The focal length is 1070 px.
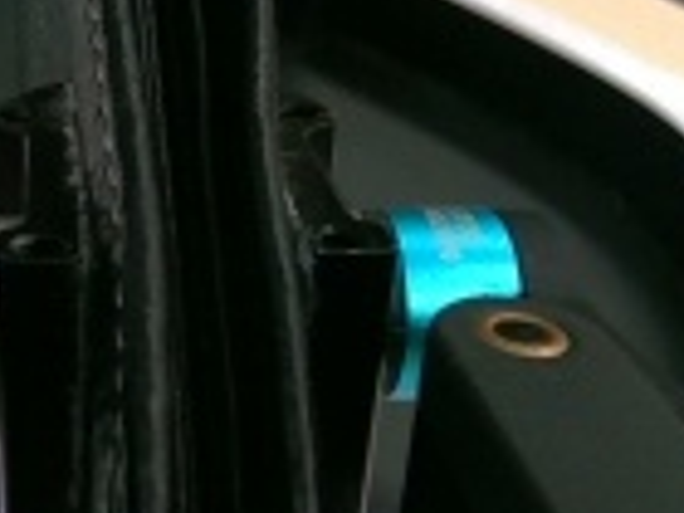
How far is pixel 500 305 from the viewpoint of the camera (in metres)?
0.09

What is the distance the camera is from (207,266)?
3.16 inches

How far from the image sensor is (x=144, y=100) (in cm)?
8.1

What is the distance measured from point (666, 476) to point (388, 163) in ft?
0.80

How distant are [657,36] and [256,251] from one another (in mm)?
363

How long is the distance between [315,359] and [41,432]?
0.02 m

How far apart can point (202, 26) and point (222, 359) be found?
0.03 meters

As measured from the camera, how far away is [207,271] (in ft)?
0.26

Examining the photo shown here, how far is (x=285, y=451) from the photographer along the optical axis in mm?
78

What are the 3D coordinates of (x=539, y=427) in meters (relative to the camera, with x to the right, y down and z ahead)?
(0.012, 0.011, 0.072)

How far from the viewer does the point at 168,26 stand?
0.08 m

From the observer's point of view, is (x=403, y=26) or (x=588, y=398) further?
(x=403, y=26)

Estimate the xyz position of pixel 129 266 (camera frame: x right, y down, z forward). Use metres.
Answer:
(-0.016, 0.001, 0.081)

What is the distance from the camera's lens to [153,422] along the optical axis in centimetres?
7.8

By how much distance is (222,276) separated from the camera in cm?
8.0

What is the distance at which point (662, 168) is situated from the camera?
0.31m

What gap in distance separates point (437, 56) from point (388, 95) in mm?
17

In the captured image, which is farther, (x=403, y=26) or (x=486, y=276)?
(x=403, y=26)

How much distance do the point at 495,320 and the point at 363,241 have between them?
0.01 m

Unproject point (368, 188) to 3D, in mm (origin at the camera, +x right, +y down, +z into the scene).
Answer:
(6, -19, 302)

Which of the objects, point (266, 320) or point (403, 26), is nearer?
point (266, 320)
